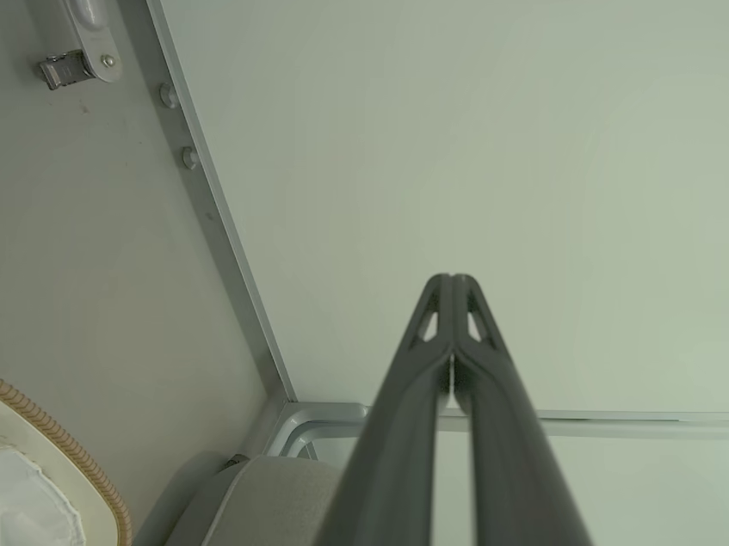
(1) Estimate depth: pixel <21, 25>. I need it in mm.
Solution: 500
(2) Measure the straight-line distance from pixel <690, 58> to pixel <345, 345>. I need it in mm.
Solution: 704
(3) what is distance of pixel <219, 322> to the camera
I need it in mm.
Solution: 831
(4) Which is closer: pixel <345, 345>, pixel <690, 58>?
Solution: pixel <690, 58>
